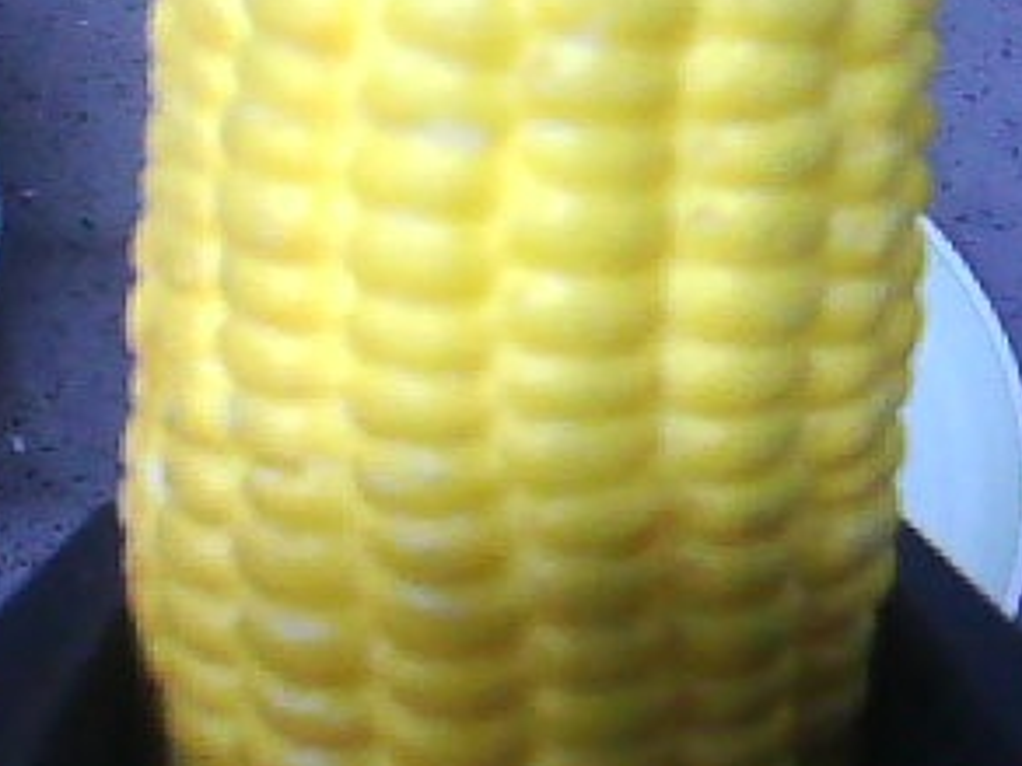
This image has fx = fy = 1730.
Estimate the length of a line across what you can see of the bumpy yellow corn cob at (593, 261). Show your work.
Real span ≈ 4.2 cm
Endpoints: (138, 239), (914, 278)
Span in pixels = √((914 − 138)² + (278 − 239)²) = 777 px
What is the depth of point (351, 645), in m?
0.09
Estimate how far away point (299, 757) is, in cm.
9.0
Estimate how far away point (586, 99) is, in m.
0.08
